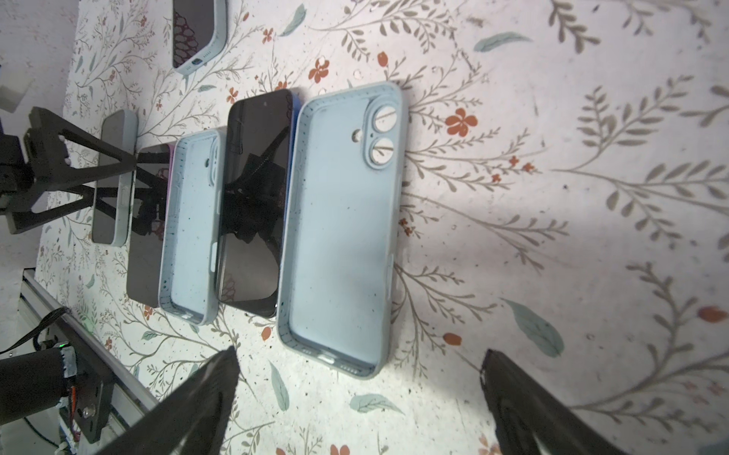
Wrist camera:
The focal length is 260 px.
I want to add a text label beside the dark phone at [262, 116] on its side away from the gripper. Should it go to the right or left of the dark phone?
left
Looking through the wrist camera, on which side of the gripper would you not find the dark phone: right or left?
right
